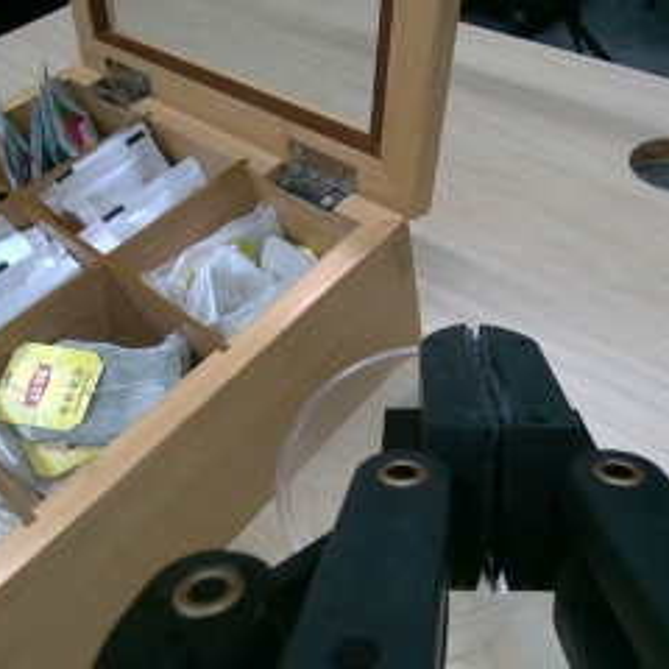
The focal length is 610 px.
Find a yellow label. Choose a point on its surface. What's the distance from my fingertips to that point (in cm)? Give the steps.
Where the fingertips would meet: at (467, 369), depth ≈ 11.2 cm
Yellow label: at (48, 380), depth ≈ 20.4 cm
Forward = object depth - fingertip depth = 20.4 - 11.2 = 9.2 cm
Right of the fingertips ≈ -13.5 cm
Down from the fingertips ≈ 0.9 cm
Straight-line distance = sqrt(forward^2 + right^2 + down^2) = sqrt(9.2^2 + (-13.5)^2 + 0.9^2) = 16.4 cm
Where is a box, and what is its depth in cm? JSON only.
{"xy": [160, 500], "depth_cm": 18.6}
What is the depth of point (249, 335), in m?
0.194
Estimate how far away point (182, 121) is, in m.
0.276
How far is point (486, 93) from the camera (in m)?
0.407
